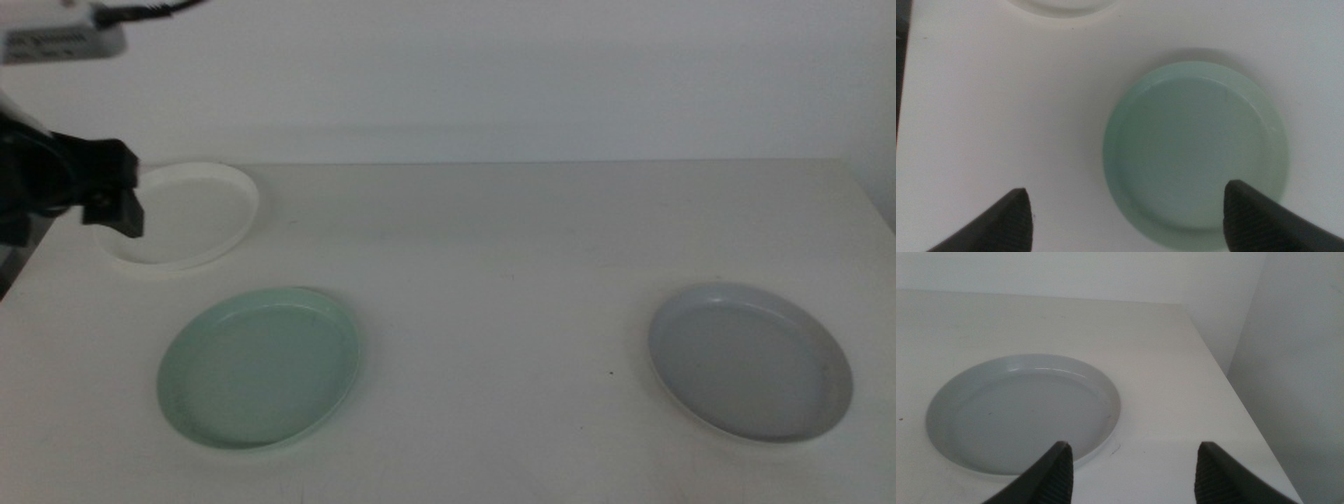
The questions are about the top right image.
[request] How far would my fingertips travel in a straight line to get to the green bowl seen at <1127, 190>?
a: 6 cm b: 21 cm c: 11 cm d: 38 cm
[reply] b: 21 cm
